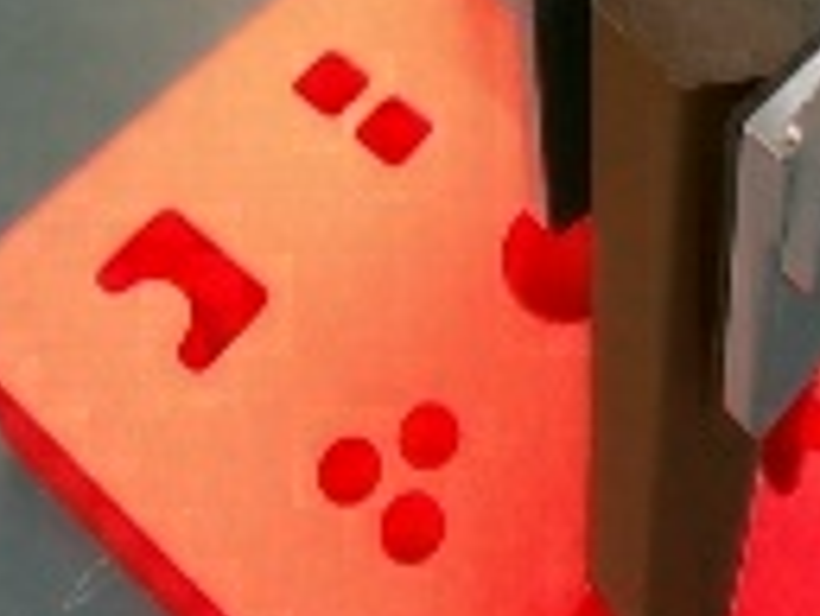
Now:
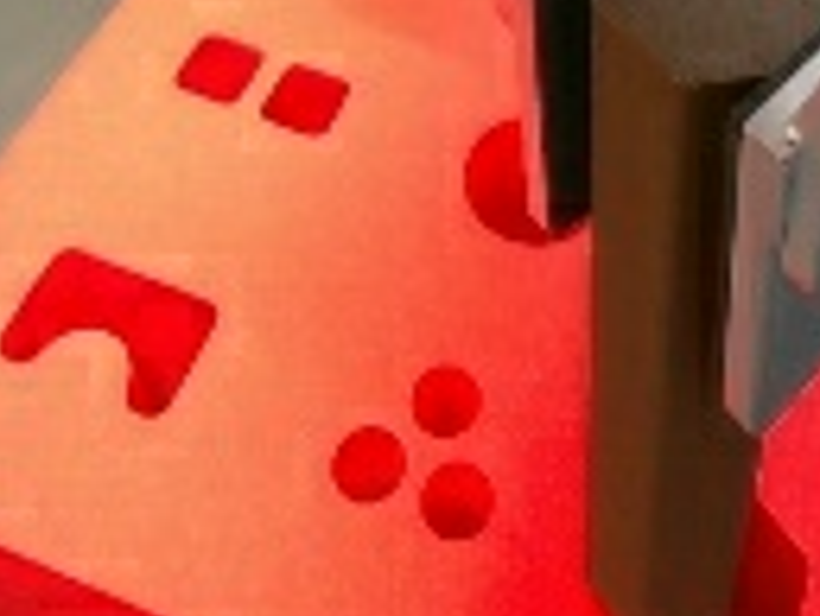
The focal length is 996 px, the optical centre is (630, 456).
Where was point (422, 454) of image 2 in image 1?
[396, 476]
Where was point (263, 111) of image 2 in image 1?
[356, 131]
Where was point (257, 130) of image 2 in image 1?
[346, 147]
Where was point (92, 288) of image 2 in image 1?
[178, 248]
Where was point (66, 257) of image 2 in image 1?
[167, 215]
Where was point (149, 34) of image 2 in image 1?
[283, 38]
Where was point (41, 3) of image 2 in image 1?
out of view
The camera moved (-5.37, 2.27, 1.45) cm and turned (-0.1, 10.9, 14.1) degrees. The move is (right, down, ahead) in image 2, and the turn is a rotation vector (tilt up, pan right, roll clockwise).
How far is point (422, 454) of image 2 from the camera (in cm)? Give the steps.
Same point in image 1: (396, 476)
Lens distortion: small
With the camera's turn undone = (396, 476) rotated by (0.1, -10.9, -14.1) degrees = (199, 560)
Parallax in x = 199 - 422 = -223 px
Pixels from centre = 199 - 630 = -431 px
Depth = (focal length × move right - pixels from centre × move ahead) / parallax = (996 × (-5.37) - (-431) × 1.45) / (-223) = (-5348.52 - (-624.95)) / (-223) = -4723.57 / (-223) = 21.2 cm
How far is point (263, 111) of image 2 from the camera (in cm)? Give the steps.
Same point in image 1: (356, 131)
Lens distortion: small, but non-square pixels can throw off triangulation
Estimated depth ≈ 25.3 cm
